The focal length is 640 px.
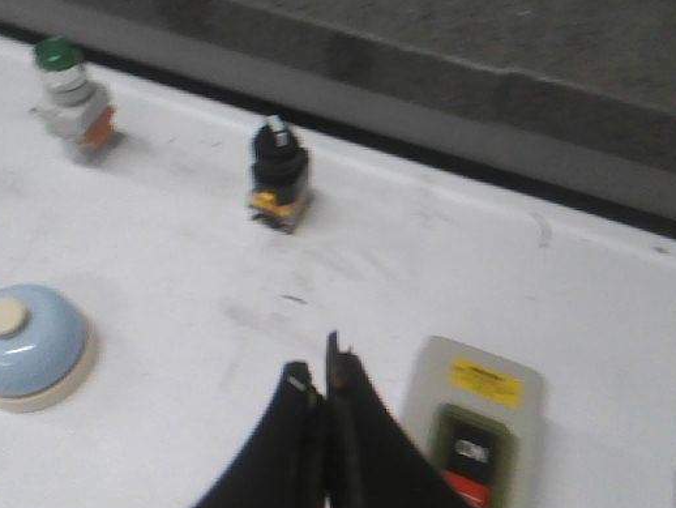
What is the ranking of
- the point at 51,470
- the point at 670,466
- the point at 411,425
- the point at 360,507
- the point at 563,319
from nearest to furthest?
the point at 360,507 < the point at 411,425 < the point at 51,470 < the point at 670,466 < the point at 563,319

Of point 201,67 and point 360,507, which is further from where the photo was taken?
point 201,67

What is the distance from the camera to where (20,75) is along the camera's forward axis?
1.506ft

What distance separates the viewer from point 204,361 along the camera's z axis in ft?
1.108

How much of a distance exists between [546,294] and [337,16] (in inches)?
7.88

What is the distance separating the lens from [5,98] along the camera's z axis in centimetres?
44.4

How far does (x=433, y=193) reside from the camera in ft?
1.368

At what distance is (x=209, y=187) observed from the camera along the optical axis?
0.407 meters

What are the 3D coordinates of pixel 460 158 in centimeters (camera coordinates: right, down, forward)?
(8.3, -6.5, 44.2)

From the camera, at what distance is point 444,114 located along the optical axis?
40.2 cm

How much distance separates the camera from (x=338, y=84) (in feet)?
1.352

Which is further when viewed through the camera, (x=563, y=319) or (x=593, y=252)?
(x=593, y=252)

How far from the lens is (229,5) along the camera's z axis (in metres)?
0.376

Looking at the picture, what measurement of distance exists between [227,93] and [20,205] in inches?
6.47

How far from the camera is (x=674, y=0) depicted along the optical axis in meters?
0.398

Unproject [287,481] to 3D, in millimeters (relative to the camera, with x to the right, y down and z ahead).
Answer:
(-6, 27, 76)

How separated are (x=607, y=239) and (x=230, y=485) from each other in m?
0.376

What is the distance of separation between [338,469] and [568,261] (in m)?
0.334

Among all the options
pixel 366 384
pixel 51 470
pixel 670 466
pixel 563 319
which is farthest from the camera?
pixel 563 319

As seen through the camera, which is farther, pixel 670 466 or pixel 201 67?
pixel 201 67

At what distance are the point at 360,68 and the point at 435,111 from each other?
57 mm

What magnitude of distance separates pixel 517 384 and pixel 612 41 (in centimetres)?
20.9

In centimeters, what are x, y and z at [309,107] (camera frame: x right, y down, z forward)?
(-1.9, -10.1, 44.2)
